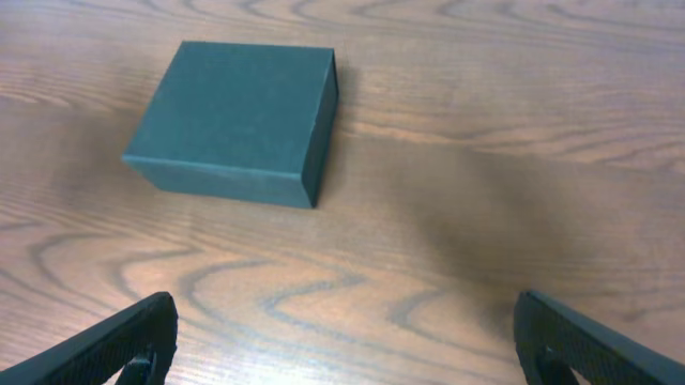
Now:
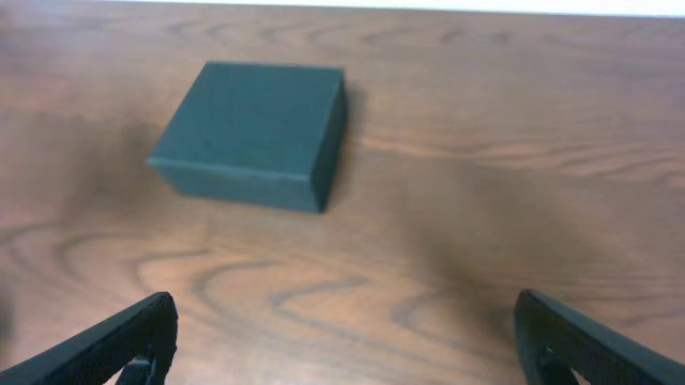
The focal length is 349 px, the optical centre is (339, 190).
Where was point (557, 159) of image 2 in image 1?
[560, 145]
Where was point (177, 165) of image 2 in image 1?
[155, 162]
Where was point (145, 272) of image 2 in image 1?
[128, 274]
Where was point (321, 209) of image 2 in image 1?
[313, 203]
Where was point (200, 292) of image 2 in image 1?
[189, 294]
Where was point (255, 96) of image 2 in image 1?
[237, 82]
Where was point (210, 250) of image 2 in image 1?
[197, 250]
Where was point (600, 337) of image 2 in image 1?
on the gripper
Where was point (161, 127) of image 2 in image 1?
[136, 113]
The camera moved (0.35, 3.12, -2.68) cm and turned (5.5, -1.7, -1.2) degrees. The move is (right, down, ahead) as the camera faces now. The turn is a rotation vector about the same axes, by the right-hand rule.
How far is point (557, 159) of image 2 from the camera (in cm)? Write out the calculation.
In image 1: (560, 145)
Lens distortion: small
Corrected for the turn = (560, 145) rotated by (-5.5, 1.7, 1.2) degrees = (574, 183)
Parallax in y = 183 − 159 = 24 px
Pixels from centre = 183 − 190 = -7 px
Depth = (focal length × move down − pixels from centre × move ahead) / parallax = (349 × 3.12 − (-7) × (-2.68)) / 24 = (1088.88 − 18.76) / 24 = 1070.12 / 24 = 44.6 cm
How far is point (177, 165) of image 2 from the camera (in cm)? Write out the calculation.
In image 1: (155, 162)
Lens distortion: small
Corrected for the turn = (155, 162) rotated by (-5.5, 1.7, 1.2) degrees = (169, 192)
Parallax in y = 192 − 165 = 27 px
Pixels from centre = 192 − 190 = 2 px
Depth = (focal length × move down − pixels from centre × move ahead) / parallax = (349 × 3.12 − 2 × (-2.68)) / 27 = (1088.88 − (-5.36)) / 27 = 1094.24 / 27 = 40.5 cm
